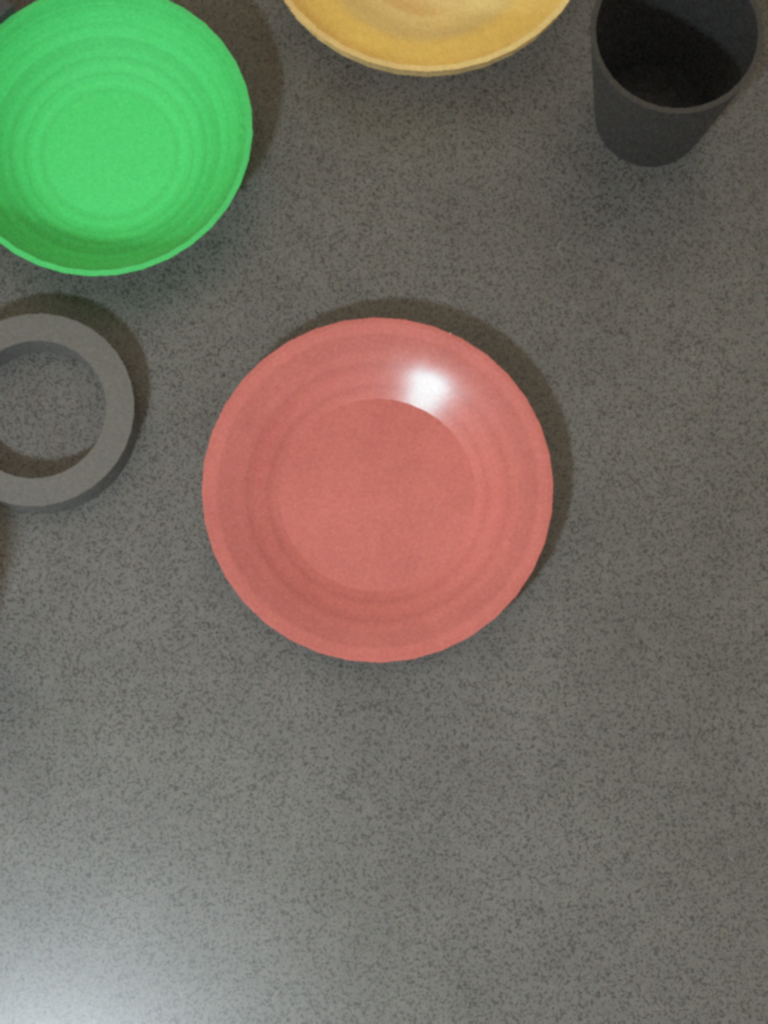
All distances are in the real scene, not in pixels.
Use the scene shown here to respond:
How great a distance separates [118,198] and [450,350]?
20.6 centimetres

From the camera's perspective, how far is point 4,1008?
1071mm

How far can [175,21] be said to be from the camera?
1133mm

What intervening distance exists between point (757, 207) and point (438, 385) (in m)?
0.207

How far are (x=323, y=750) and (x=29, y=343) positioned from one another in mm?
271

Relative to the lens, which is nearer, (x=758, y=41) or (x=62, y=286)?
(x=758, y=41)

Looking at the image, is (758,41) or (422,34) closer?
(758,41)

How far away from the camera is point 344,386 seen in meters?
1.123

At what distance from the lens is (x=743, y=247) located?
1144 millimetres

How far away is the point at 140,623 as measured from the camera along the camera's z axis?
1107 mm

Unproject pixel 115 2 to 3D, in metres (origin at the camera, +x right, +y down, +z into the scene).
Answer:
(-0.148, -0.281, 1.134)

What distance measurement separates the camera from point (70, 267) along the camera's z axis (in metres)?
1.102

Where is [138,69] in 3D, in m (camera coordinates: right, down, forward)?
(-0.138, -0.249, 1.156)

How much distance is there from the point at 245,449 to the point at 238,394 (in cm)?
3.0

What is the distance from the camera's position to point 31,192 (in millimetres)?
1145

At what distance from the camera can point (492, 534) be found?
1.106 metres
